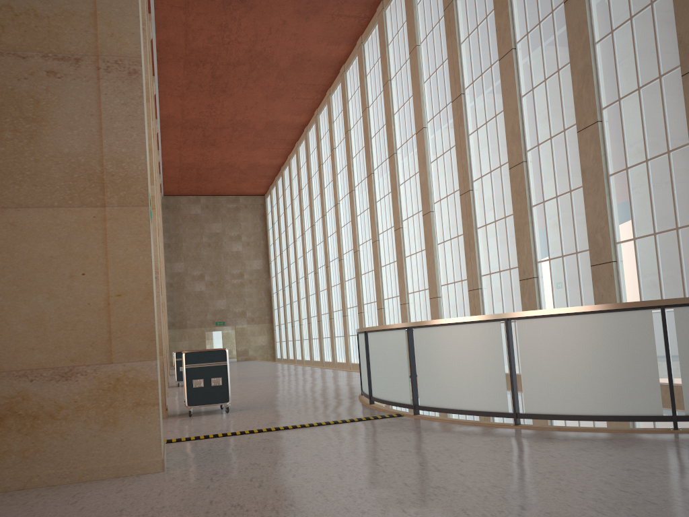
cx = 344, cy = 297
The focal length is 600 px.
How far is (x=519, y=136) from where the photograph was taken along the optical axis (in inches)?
708

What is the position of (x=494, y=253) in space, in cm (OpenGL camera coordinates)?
(503, 148, -1993)

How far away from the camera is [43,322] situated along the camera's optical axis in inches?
298

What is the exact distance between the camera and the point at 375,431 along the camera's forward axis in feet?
32.0

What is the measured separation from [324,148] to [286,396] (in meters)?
26.1

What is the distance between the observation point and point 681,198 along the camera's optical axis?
1265 cm

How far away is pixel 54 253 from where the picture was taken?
25.2 ft

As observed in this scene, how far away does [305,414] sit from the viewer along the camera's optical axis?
1277 cm

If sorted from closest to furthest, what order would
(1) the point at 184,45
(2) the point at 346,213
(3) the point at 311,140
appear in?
(1) the point at 184,45 → (2) the point at 346,213 → (3) the point at 311,140

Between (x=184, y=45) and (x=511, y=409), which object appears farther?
(x=184, y=45)

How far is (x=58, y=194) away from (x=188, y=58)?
27723 mm

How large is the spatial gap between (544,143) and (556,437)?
37.0 feet

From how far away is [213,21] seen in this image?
28.9m

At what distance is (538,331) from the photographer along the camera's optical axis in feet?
29.5

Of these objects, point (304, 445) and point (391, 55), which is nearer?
point (304, 445)

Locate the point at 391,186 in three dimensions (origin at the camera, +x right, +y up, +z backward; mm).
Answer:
(2243, 5267, -28158)

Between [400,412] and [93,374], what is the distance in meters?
6.12

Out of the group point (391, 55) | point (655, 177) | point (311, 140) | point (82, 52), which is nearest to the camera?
point (82, 52)

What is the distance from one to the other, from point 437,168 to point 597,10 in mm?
9478

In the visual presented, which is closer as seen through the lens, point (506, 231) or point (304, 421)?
point (304, 421)

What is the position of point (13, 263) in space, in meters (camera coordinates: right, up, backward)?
(-4.19, 0.43, -7.53)

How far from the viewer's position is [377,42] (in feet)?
96.6

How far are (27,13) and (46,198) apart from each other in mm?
2474
